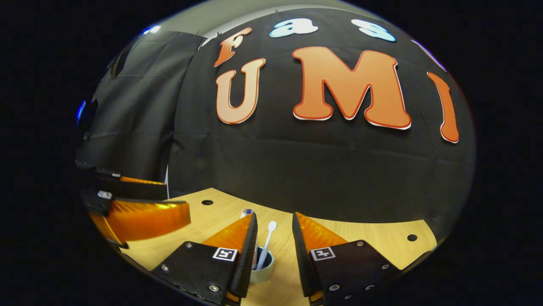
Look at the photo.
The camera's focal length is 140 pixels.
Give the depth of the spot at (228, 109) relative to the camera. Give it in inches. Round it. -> Roughly 20 in
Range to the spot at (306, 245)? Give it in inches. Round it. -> Roughly 3 in
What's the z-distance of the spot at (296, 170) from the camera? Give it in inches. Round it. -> Roughly 17 in
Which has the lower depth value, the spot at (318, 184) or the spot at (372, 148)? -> The spot at (372, 148)
